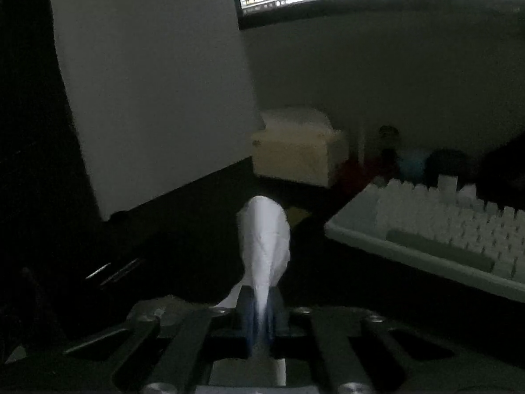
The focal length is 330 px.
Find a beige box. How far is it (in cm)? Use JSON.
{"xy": [305, 156], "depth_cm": 49.2}
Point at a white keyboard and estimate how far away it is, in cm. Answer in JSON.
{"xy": [507, 252], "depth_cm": 25.4}
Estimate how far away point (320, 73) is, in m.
0.60
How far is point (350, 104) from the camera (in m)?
0.59
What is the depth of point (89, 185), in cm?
115.1
